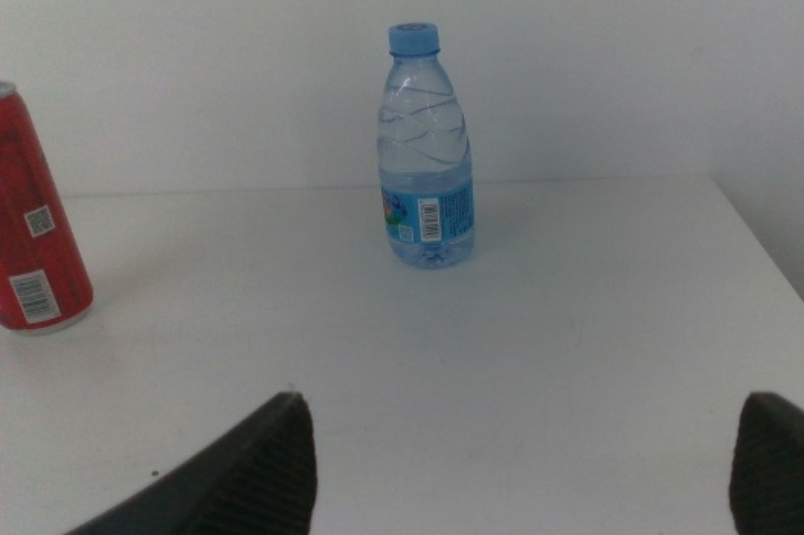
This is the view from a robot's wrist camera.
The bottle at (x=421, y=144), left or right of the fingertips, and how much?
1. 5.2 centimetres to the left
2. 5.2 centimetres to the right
1. 5.2 centimetres to the left
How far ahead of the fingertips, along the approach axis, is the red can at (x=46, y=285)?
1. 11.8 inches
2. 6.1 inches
1. 11.8 inches
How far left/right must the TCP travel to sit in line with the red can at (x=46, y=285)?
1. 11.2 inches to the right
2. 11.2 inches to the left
2. 11.2 inches to the left
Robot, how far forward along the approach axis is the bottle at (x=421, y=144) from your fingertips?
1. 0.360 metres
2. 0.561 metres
1. 0.360 metres
